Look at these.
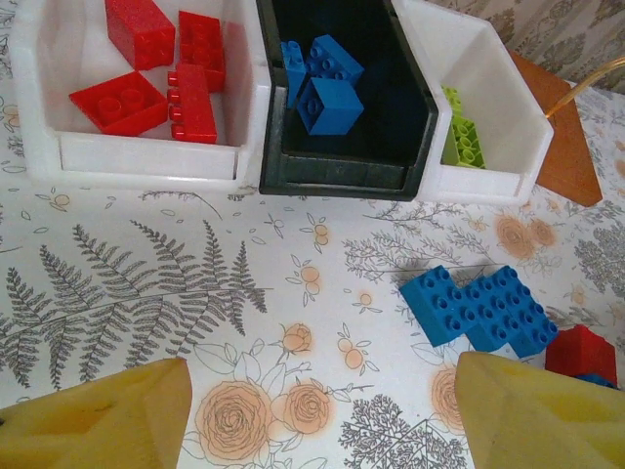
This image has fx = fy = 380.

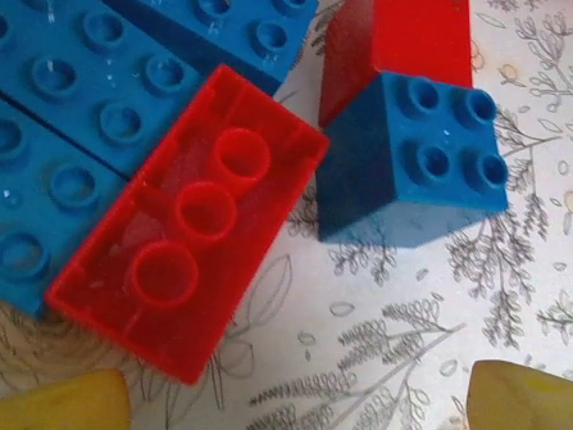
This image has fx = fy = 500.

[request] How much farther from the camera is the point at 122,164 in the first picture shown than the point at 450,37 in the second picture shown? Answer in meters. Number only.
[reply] 0.071
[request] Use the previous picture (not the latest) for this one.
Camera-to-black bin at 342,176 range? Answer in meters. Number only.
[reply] 0.259
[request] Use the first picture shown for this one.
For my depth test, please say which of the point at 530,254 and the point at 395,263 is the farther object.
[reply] point at 530,254
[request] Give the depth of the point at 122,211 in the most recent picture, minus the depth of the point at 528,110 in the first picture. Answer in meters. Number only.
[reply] -0.218
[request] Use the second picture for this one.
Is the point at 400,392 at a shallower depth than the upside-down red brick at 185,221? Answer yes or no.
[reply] no
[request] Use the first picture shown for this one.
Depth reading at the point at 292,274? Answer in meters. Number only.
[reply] 0.253
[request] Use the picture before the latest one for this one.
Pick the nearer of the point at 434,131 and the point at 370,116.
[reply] point at 434,131
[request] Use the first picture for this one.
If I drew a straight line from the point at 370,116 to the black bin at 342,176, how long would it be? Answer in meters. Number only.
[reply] 0.089
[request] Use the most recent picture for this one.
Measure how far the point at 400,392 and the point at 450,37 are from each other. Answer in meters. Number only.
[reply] 0.097
